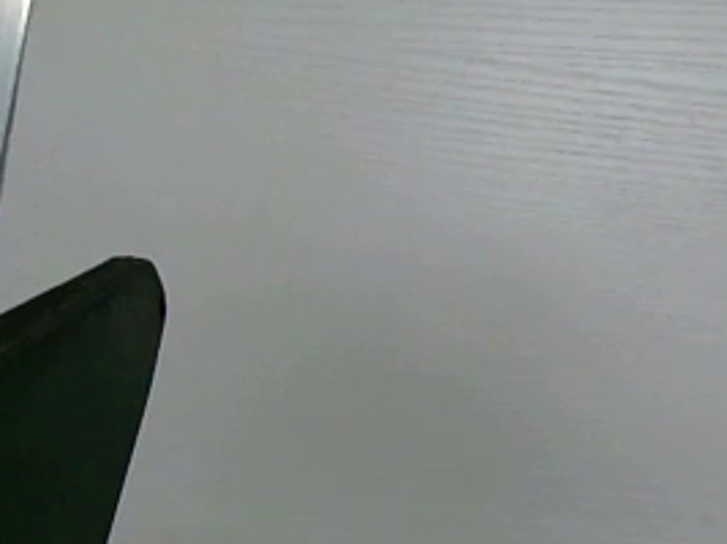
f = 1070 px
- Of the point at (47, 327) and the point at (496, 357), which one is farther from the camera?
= point at (496, 357)
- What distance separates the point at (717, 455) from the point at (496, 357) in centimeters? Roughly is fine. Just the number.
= 9
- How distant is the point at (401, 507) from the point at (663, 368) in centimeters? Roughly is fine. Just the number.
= 11
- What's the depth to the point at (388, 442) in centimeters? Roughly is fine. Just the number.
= 42
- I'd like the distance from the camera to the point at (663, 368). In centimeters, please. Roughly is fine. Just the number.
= 41
